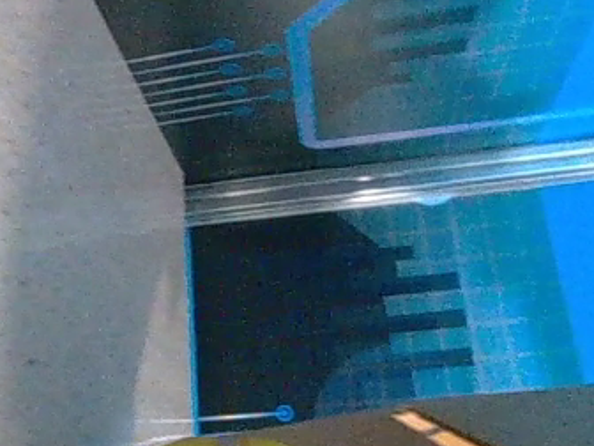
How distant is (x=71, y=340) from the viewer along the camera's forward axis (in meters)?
0.380

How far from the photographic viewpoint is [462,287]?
2.622ft

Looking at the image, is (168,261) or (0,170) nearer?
(0,170)

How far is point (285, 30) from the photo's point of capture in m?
0.573

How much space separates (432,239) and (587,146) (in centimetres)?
20.6

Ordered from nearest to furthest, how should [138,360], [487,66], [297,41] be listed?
[138,360], [297,41], [487,66]

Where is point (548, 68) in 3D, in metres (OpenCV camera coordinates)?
(0.236, -0.146, 0.678)

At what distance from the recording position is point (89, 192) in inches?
17.40

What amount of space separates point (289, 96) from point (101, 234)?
275 mm

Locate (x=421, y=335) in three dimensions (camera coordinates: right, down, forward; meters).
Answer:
(0.136, 0.125, 0.783)

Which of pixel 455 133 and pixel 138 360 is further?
pixel 455 133

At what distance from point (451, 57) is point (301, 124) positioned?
164mm

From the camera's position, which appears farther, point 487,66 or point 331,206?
point 331,206

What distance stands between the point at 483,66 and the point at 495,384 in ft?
1.101

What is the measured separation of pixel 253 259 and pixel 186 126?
200mm

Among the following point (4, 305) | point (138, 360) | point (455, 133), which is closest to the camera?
point (4, 305)

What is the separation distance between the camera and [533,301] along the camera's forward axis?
790mm

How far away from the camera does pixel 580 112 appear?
76.8cm

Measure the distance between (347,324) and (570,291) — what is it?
0.806 feet

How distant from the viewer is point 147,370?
54.2cm

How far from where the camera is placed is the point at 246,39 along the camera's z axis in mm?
578

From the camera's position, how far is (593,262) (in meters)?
0.801

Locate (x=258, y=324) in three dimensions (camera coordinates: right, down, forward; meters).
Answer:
(-0.045, 0.117, 0.796)
